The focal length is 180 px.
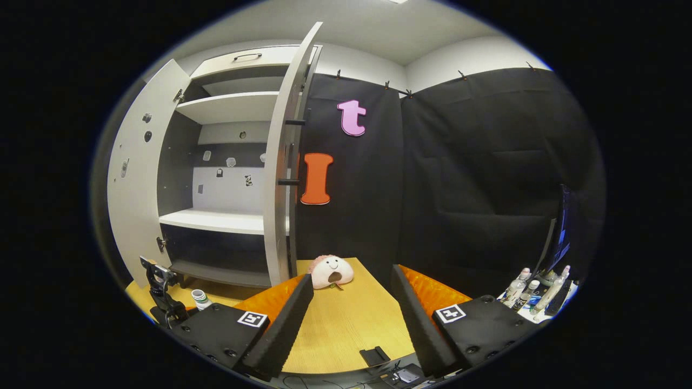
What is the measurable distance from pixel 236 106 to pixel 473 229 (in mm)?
1173

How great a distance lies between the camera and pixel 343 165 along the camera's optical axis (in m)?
0.919

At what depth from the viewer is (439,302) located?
0.074 m

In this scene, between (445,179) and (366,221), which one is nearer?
(445,179)

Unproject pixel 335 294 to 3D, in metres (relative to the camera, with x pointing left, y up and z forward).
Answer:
(0.042, -0.426, 0.581)

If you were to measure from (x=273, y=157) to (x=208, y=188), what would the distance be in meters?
0.664

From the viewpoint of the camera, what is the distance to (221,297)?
40.1 cm

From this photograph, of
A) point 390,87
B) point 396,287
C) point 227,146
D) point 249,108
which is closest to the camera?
point 396,287

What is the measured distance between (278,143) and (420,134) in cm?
102.0

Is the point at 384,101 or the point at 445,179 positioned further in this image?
the point at 384,101

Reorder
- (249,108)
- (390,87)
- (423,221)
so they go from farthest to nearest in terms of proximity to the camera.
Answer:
(390,87) → (423,221) → (249,108)

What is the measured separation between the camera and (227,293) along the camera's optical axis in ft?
1.448

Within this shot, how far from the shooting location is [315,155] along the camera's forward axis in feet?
2.829

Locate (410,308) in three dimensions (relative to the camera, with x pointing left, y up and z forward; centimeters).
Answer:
(-4.0, -7.7, 8.1)

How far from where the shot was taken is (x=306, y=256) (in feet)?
2.920

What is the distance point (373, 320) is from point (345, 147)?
921 millimetres

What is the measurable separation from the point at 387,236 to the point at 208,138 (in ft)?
3.810

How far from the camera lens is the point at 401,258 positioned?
1000mm

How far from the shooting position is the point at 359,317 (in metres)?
0.433

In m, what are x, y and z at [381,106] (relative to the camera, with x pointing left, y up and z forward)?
(-0.233, 0.702, 0.977)

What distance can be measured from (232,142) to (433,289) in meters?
0.836

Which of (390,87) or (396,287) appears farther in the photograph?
(390,87)

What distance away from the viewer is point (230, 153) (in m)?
0.601
